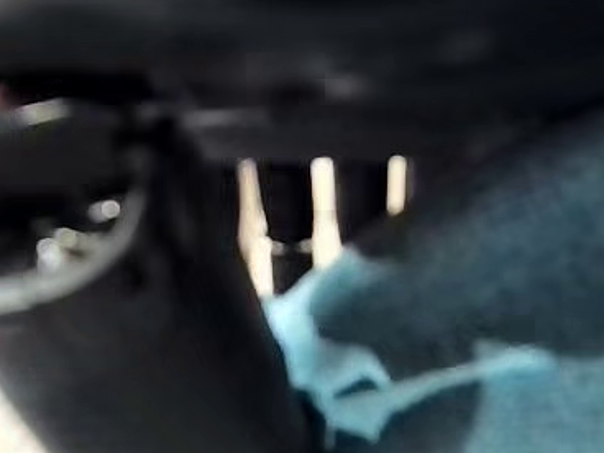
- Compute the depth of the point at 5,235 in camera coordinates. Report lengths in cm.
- Estimated at 6.9 cm.
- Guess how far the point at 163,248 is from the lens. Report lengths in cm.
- 6.5 cm.
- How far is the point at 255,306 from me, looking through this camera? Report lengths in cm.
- It's about 7.9 cm away.
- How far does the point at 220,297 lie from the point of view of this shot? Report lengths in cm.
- 7.2 cm.
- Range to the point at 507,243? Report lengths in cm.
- Its depth is about 7.1 cm.
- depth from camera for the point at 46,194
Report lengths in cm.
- Somewhere near 6.8 cm.
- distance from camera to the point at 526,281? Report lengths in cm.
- It's about 7.2 cm away.
